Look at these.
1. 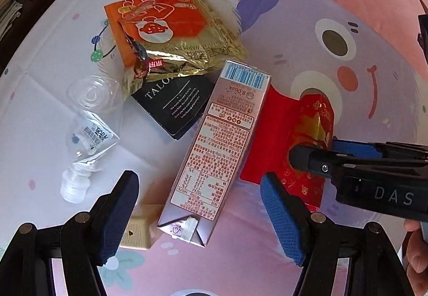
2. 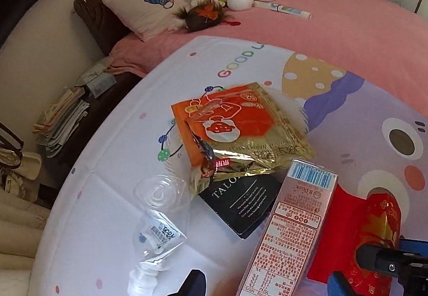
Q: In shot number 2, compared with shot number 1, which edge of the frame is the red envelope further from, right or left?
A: Left
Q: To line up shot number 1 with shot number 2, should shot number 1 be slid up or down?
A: Down
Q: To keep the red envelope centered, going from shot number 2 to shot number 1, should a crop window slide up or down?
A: Up
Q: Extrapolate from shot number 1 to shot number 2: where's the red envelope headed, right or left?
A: Right
